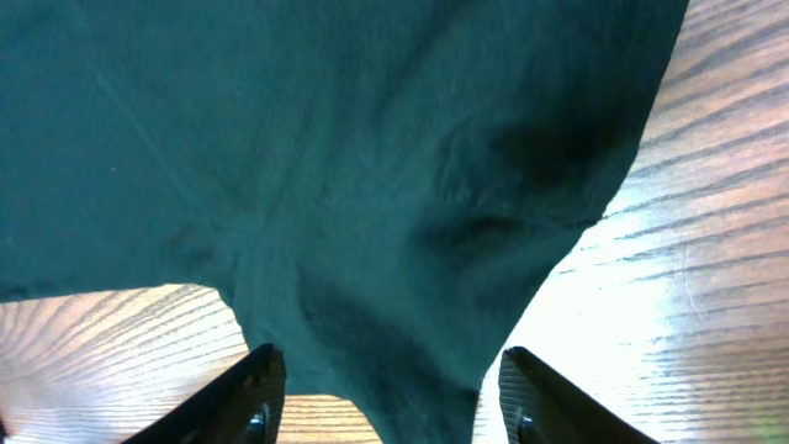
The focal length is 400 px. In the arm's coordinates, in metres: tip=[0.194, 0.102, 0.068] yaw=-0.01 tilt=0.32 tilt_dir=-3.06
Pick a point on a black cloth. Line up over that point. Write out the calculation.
Black cloth: at (349, 159)
Where the gripper would land: (450, 231)
Error right in the image ≈ -0.043 m
Error up in the image ≈ 0.024 m
Image right, in the arm's axes = (cos(yaw), sin(yaw)) = (cos(-0.01), sin(-0.01)) = (1.000, -0.010)
Image up, in the arm's axes = (-sin(yaw), cos(yaw)) = (0.010, 1.000)
Move = error right × image right + error up × image up = -0.043 × (1.000, -0.010) + 0.024 × (0.010, 1.000) = (-0.043, 0.024) m
Goal = tip + move = (0.194, 0.102) + (-0.043, 0.024) = (0.151, 0.126) m
Length of the move = √((-0.043)² + 0.024²) = 0.049 m
Already lined up (within 0.02 m)? 0.049 ≥ 0.02, so no
